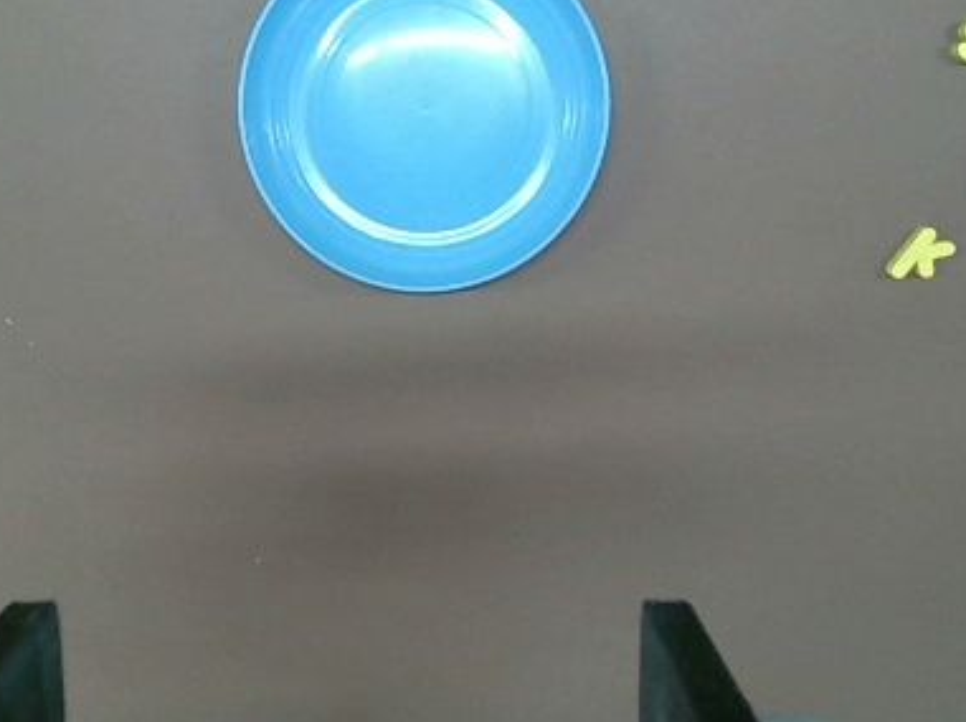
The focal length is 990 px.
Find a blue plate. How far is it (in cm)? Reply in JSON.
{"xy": [422, 82], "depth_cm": 53.6}
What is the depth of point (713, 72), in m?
0.54
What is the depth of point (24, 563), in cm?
58.2
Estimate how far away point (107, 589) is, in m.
0.58
